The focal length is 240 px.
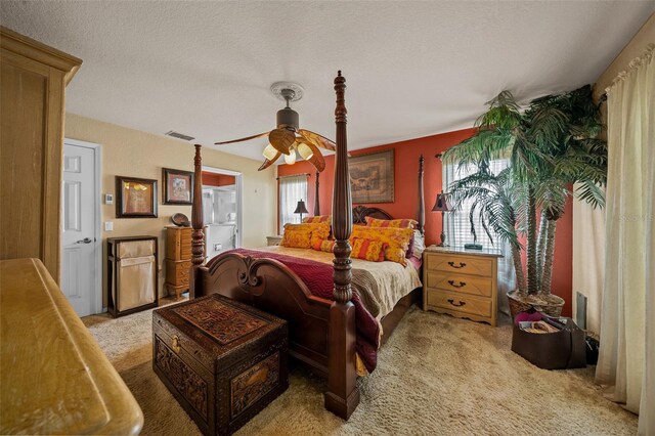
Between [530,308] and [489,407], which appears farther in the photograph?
[530,308]

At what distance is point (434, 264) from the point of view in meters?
2.91

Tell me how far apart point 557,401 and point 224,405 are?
209 centimetres

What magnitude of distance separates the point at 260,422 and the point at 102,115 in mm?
3564

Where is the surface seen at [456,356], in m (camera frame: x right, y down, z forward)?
(1.11, 1.19, 2.07)

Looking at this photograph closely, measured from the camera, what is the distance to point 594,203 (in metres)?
2.04

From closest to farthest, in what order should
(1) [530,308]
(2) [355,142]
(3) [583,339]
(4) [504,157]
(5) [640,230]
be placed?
(5) [640,230] < (3) [583,339] < (1) [530,308] < (4) [504,157] < (2) [355,142]

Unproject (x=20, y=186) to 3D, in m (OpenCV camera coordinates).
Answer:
(-1.44, -0.15, 1.13)

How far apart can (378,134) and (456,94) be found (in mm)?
1235

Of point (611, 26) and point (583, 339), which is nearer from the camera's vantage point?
point (611, 26)

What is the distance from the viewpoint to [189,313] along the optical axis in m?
1.75

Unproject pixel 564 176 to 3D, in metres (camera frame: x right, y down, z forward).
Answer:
(2.01, -0.35, 2.04)

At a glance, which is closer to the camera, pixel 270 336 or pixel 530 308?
pixel 270 336

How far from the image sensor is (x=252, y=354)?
144 cm

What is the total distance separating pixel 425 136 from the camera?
3506 mm

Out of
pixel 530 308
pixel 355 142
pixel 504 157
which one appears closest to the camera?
pixel 530 308

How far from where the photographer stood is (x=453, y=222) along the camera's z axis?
10.7 feet

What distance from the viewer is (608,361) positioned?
167 centimetres

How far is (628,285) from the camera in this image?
148cm

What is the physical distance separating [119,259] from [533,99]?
16.2 ft

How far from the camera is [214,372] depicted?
128 centimetres

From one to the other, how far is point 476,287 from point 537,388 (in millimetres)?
1074

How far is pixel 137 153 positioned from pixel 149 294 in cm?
193
